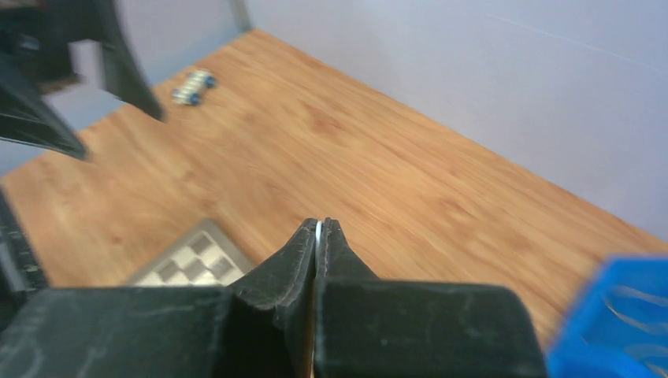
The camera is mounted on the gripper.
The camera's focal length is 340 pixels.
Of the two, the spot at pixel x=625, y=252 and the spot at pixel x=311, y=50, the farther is the spot at pixel x=311, y=50.
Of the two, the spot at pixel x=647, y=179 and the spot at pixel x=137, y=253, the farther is the spot at pixel x=137, y=253.
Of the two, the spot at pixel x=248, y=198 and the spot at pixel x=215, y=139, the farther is the spot at pixel x=215, y=139.
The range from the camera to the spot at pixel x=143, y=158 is 70.5 cm.
